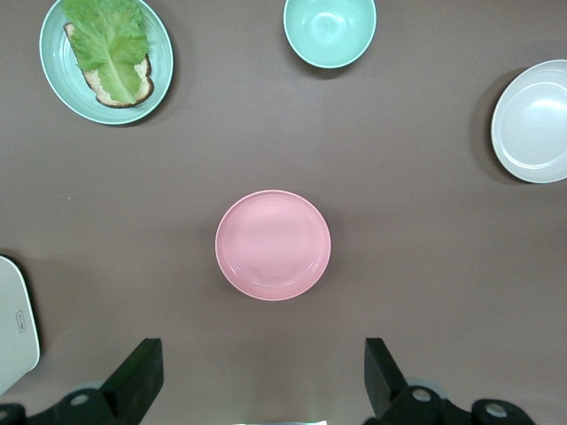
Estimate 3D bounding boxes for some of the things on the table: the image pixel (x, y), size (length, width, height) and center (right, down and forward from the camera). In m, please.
pink plate: [271, 245], [0.191, 0.189, 0.019], [-0.018, 0.059, 0.601] m

